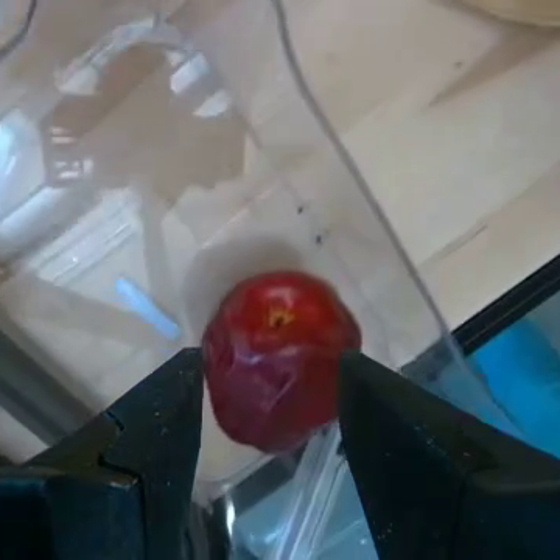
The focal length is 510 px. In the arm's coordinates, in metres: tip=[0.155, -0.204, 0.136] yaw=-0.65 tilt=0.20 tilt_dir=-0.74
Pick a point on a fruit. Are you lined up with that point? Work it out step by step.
Fruit: pixel (283, 327)
Going straight down, the gripper lands at: (188, 211)
Offset right in the image ~ 0.031 m
Offset up in the image ~ -0.036 m
Image right, in the arm's axes = (cos(yaw), sin(yaw)) = (cos(-0.65), sin(-0.65)) = (0.796, -0.605)
Image up, in the arm's axes = (-sin(yaw), cos(yaw)) = (0.605, 0.796)
Move = offset right * image right + offset up * image up = 0.031 * (0.796, -0.605) + (-0.036) * (0.605, 0.796) = (0.003, -0.047) m
New position = tip + move = (0.155, -0.204) + (0.003, -0.047) = (0.158, -0.251) m
Distance to move = sqrt(0.003**2 + (-0.047)**2) = 0.047 m
Lined up (within 0.02 m)? 0.047 >= 0.02, so no
